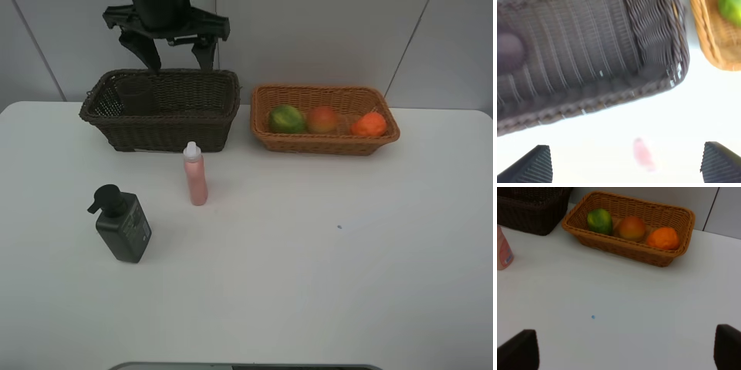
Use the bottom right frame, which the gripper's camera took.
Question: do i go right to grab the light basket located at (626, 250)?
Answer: yes

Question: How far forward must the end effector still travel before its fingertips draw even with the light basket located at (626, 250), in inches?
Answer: 15.8 inches

